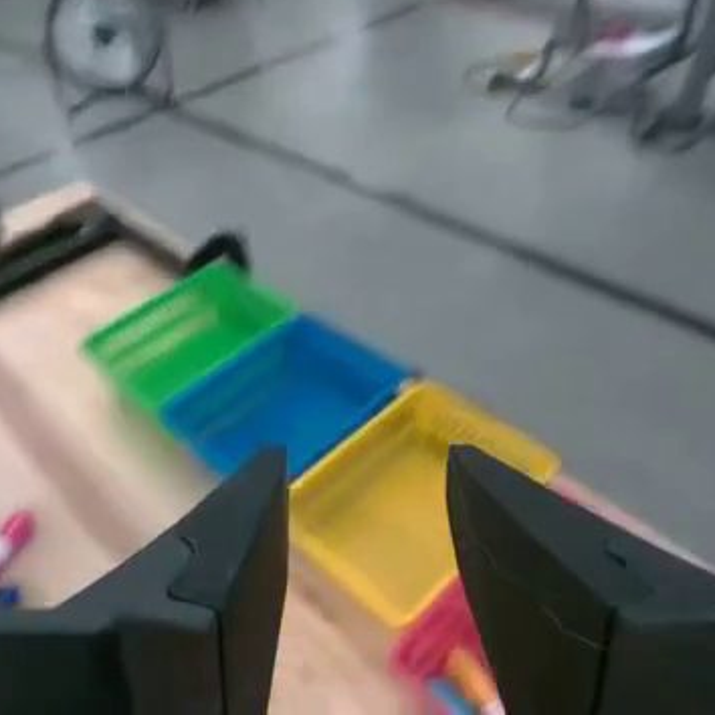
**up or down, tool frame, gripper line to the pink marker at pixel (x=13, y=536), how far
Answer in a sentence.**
That's 0.225 m down, gripper frame.

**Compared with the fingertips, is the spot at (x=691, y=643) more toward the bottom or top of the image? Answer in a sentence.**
The spot at (x=691, y=643) is closer to the bottom edge than the fingertips.

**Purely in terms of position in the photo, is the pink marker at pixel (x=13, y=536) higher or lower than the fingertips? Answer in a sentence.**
The pink marker at pixel (x=13, y=536) is lower in the photo.

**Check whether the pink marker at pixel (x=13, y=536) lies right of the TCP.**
No.

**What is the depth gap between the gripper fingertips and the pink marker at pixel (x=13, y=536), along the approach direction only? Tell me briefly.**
0.288 m ahead.

